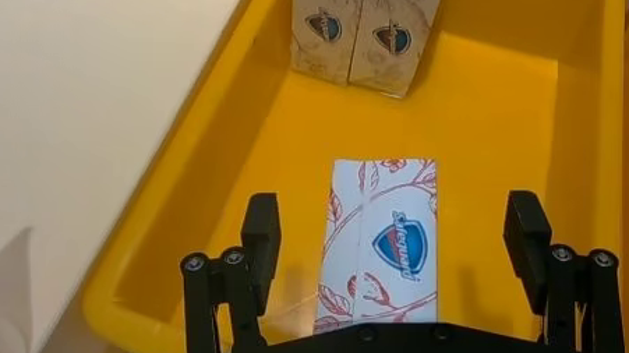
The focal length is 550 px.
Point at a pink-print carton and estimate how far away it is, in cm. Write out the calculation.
Position in the image: (380, 246)
Opposite edges: (324, 245), (436, 244)
Apparent size = √((436 - 324)² + (245 - 244)²) = 112 px
Real size ≈ 3.4 cm
Distance = focal length × real size / apparent size = 550 × 3.4 / 112 = 16.7 cm
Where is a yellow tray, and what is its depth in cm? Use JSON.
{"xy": [513, 101], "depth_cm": 32.6}
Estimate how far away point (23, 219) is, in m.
0.27
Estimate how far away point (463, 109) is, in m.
0.32
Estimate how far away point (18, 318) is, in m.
0.25
